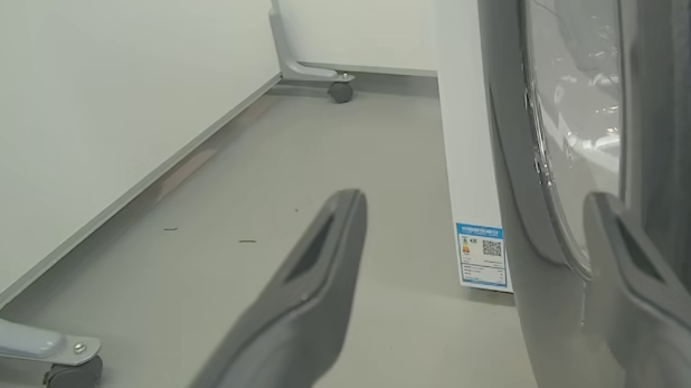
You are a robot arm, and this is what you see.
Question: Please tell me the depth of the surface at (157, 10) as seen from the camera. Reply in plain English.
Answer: The camera is 108.2 centimetres from the surface at (157, 10).

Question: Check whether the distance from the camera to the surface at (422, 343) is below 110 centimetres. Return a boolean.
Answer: True

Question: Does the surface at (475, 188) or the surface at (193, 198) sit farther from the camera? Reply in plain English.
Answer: The surface at (193, 198) is the more distant one.

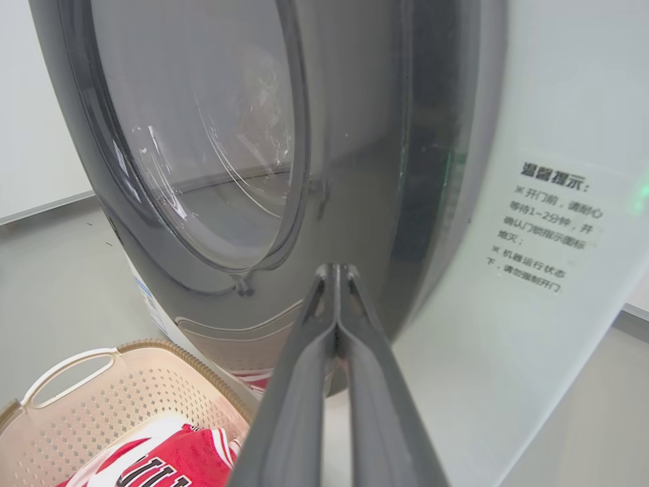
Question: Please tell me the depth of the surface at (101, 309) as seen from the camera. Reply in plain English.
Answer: The camera is 64.5 centimetres from the surface at (101, 309).

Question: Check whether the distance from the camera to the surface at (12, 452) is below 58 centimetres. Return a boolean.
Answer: True

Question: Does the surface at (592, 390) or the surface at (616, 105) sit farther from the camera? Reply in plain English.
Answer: The surface at (592, 390) is the more distant one.

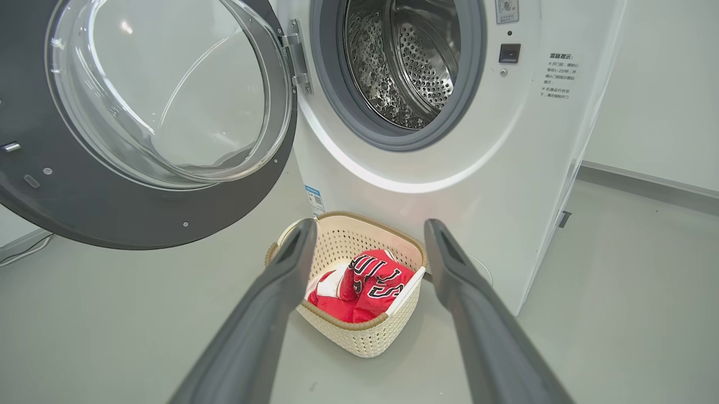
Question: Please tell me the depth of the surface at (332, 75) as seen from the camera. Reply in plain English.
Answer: The camera is 48.7 centimetres from the surface at (332, 75).

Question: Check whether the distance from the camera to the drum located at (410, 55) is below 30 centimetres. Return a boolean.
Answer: False

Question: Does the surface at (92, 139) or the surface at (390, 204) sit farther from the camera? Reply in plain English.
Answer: The surface at (390, 204) is the more distant one.

